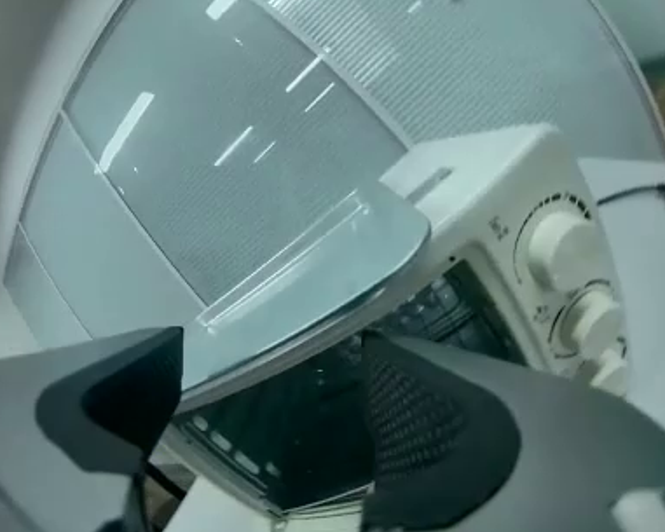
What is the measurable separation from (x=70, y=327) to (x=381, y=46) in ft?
8.232

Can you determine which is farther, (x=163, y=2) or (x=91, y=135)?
(x=91, y=135)

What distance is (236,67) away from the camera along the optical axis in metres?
0.712

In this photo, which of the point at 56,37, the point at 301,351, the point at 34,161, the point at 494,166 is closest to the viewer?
the point at 494,166

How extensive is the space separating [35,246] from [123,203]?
1.118 metres

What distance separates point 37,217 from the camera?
1036mm

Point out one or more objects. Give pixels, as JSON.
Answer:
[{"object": "tray", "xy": [308, 286]}]

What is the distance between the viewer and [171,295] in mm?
1127

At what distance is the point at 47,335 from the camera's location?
1505mm

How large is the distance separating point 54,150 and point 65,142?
12.8 cm

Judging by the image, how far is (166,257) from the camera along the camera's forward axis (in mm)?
1045

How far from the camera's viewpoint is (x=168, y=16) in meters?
0.609

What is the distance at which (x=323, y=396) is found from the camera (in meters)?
0.450

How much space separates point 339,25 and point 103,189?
127.5cm

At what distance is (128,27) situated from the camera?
0.610m

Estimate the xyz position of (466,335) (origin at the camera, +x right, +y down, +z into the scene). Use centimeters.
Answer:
(19.2, 10.3, 38.0)

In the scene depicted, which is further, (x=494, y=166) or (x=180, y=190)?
(x=180, y=190)

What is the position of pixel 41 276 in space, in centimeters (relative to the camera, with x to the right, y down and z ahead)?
(-208.4, 21.6, 123.5)
